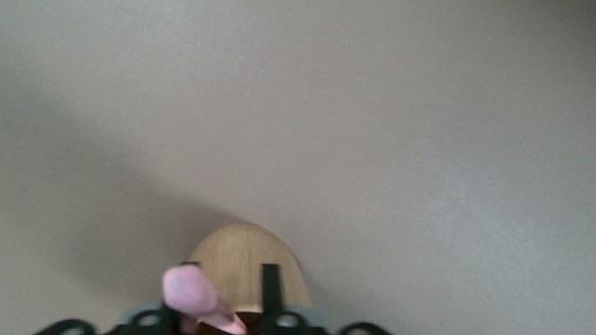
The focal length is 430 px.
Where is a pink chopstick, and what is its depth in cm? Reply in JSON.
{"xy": [199, 298], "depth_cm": 12.5}
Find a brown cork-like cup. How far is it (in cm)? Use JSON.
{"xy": [241, 266], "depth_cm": 22.5}
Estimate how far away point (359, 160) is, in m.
0.288
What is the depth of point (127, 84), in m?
0.280
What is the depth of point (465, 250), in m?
0.295
